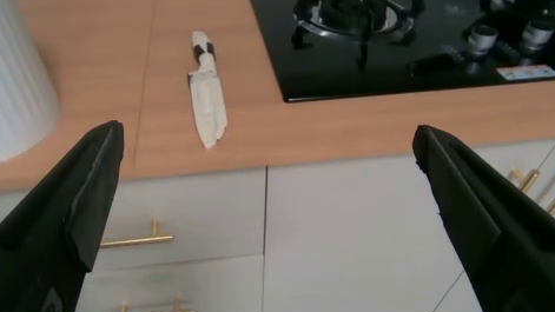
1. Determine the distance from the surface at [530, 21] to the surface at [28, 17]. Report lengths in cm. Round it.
89 centimeters
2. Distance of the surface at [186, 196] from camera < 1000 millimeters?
Yes
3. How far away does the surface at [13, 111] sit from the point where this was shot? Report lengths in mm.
389 millimeters
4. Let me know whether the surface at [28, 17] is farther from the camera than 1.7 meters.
No
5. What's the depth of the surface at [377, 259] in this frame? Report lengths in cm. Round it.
74 centimeters
